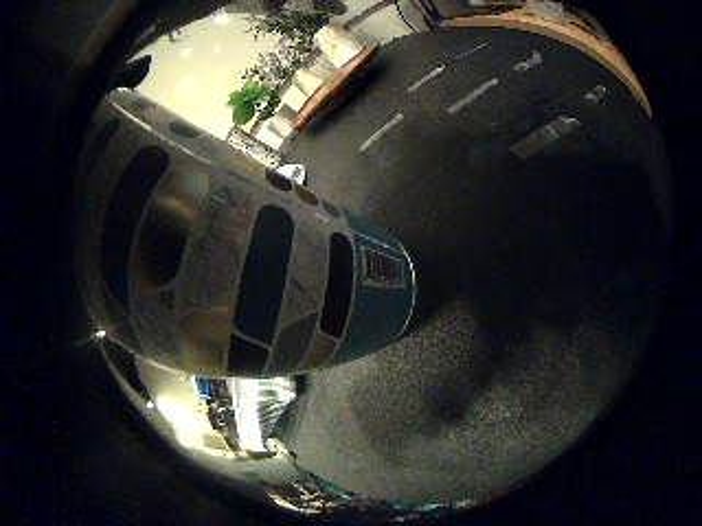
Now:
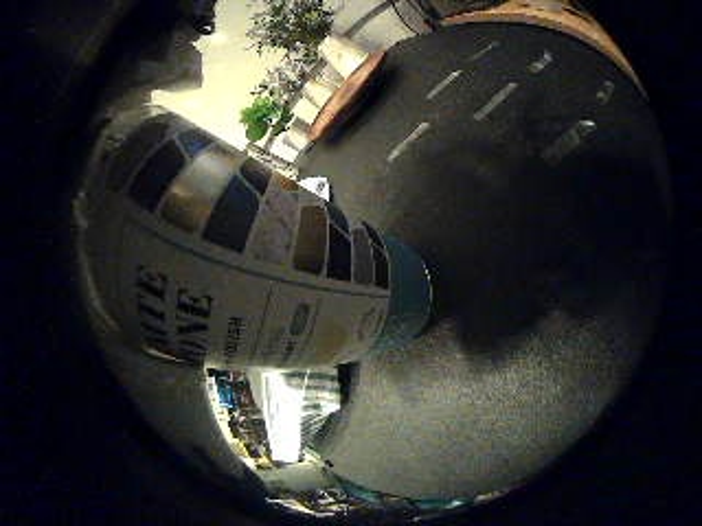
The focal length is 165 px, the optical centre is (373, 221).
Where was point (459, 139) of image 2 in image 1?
[435, 129]
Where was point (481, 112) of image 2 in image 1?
[460, 106]
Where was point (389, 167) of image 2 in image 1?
[366, 155]
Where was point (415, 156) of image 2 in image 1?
[395, 145]
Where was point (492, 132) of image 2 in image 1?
[468, 124]
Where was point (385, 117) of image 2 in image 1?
[369, 107]
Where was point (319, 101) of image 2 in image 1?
[308, 90]
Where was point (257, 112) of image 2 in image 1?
[245, 96]
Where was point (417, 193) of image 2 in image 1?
[390, 180]
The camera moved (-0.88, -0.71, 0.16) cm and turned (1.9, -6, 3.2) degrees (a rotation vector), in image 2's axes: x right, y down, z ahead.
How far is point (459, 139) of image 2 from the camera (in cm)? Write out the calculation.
Same point in image 1: (435, 129)
Lens distortion: too large to triangulate
Estimated depth ~ 10.1 cm
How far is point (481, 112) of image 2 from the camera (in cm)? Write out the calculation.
Same point in image 1: (460, 106)
Lens distortion: too large to triangulate
Estimated depth ~ 9.2 cm
